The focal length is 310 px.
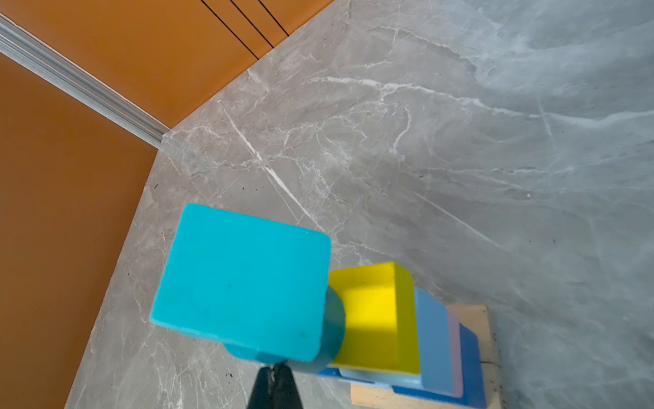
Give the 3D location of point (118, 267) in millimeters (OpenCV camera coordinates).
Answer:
(-393, 112, 529)

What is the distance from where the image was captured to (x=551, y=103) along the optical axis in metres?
0.21

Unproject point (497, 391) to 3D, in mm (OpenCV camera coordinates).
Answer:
(74, 78, 154)

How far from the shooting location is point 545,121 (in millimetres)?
207

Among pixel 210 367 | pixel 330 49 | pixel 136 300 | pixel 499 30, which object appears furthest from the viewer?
pixel 136 300

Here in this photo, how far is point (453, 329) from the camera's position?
136mm

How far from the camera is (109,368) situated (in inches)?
15.75

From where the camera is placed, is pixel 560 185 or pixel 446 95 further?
pixel 446 95

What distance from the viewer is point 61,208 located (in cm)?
51.4

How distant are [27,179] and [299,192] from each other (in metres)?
0.54

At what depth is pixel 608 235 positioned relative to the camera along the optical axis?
6.65 inches

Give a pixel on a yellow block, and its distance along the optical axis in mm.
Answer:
(374, 319), 100 mm

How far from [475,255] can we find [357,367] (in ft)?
0.41

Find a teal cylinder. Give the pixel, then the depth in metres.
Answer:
(333, 334), 0.098 metres

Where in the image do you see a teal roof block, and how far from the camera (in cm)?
(244, 281), 7.2 cm

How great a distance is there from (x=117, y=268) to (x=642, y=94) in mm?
670

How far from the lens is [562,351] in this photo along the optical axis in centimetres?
16.0

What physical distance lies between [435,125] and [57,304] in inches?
25.31

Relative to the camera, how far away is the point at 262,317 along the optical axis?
2.75 inches

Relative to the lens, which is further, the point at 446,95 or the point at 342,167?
the point at 342,167
